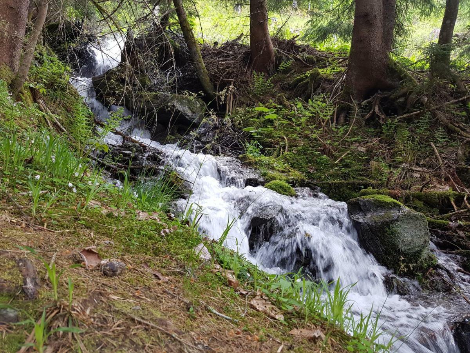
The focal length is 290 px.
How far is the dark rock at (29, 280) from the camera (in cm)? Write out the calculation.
Edges: (24, 257), (34, 298)
Actual size ≈ 18.4 cm
Apparent size = sqrt((34 - 24)^2 + (298 - 257)^2) = 42 px
Depth = focal length * actual size / apparent size = 290 * 18.4 / 42 = 127.0 cm
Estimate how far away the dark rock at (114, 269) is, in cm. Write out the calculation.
Edges: (100, 268), (125, 268)
Actual size ≈ 14.7 cm
Apparent size = 125 - 100 = 25 px
Depth = focal length * actual size / apparent size = 290 * 14.7 / 25 = 170.5 cm
